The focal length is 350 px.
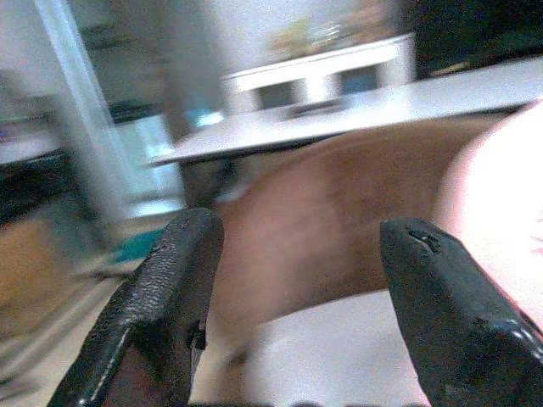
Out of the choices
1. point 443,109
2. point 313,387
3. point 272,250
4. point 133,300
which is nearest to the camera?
point 133,300

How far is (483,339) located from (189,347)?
55 mm

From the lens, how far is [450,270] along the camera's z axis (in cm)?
6.9

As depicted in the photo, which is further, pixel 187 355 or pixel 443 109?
pixel 443 109

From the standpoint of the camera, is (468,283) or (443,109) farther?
(443,109)

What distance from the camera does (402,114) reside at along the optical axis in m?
0.886

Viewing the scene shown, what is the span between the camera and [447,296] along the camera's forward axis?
6.5 cm

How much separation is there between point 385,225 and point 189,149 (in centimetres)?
95.3

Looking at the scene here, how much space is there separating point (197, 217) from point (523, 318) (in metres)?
0.071

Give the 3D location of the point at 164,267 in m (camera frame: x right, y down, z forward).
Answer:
(-0.022, 0.012, 0.068)

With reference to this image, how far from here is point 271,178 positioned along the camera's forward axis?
752 mm

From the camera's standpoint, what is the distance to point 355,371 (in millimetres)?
449

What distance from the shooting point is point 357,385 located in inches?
17.17

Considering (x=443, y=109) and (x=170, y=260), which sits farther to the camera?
(x=443, y=109)

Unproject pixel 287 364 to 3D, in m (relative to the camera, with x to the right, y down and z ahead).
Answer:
(0.014, 0.229, 0.494)

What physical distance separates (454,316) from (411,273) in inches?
0.68

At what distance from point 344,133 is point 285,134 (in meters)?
0.165

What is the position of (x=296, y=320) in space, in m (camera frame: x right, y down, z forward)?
(0.032, 0.193, 0.576)

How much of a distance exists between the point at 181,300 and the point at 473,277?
0.056 meters

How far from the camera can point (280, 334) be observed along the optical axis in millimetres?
561

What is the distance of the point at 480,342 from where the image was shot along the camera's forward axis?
60mm

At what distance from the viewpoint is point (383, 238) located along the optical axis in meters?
0.101

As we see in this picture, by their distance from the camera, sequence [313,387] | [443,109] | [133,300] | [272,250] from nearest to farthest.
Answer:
[133,300], [313,387], [272,250], [443,109]
